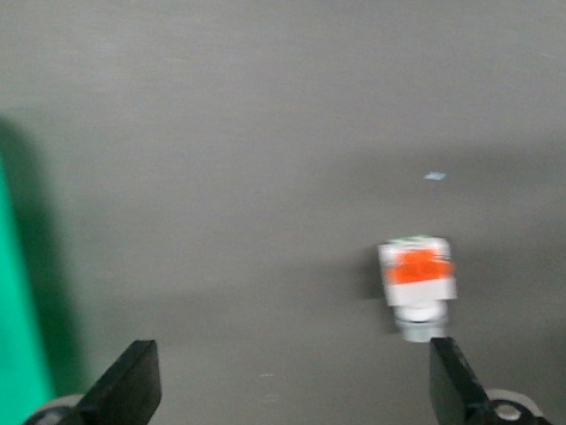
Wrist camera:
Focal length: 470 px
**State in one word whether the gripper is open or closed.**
Open

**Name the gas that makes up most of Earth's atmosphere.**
Nitrogen

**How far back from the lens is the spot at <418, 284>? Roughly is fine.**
283 millimetres

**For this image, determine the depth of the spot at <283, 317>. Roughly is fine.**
328 millimetres

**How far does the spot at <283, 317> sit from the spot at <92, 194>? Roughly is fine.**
152 millimetres

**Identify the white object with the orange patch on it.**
It looks like a small white bottle or container with an orange label.

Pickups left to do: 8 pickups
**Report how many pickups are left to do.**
There are 8 pickups left to do.

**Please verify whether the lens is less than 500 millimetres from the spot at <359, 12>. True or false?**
True

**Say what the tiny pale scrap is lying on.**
The plain grey surface

